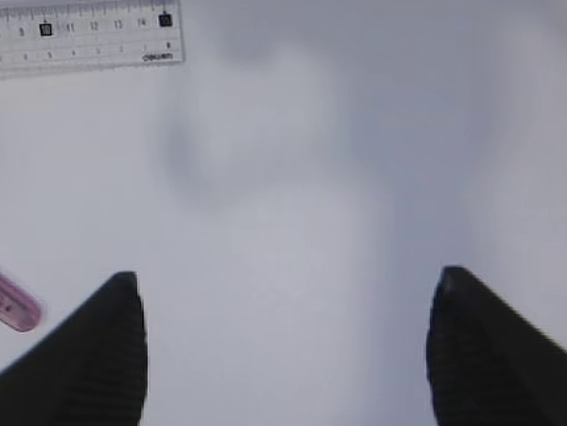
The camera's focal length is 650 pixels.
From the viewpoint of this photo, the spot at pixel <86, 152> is two hundred ninety-one millimetres away.
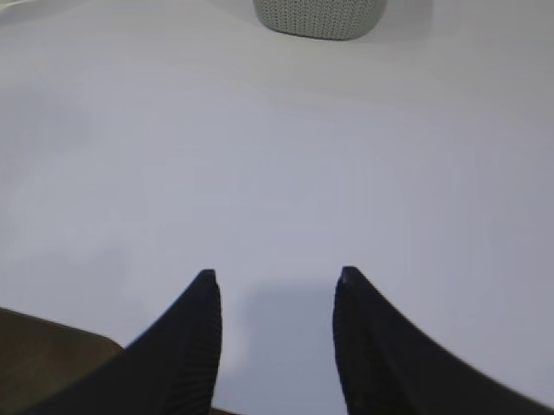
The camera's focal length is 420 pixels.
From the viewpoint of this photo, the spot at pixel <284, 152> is three hundred ninety-one millimetres away.
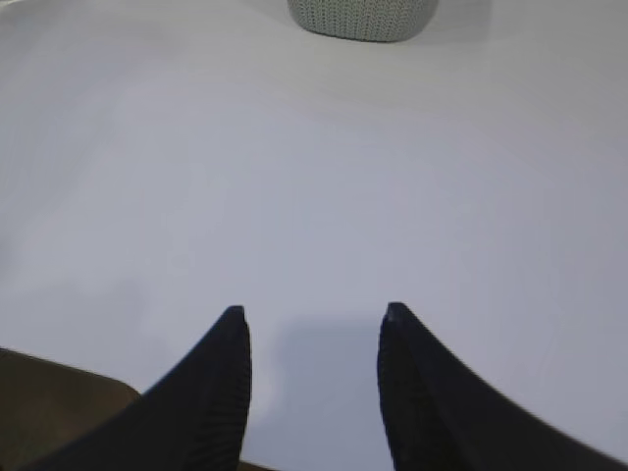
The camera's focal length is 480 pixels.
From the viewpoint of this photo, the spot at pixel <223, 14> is four hundred eighty-five millimetres away.
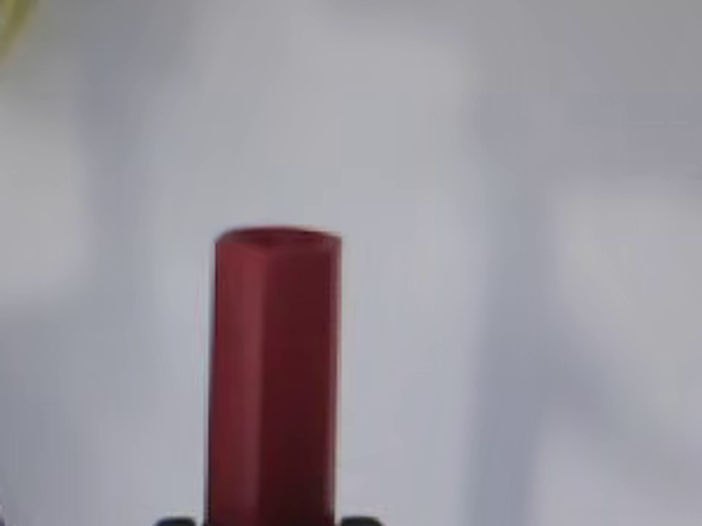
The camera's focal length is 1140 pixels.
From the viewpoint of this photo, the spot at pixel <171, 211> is two hundred sixty-five millimetres away.
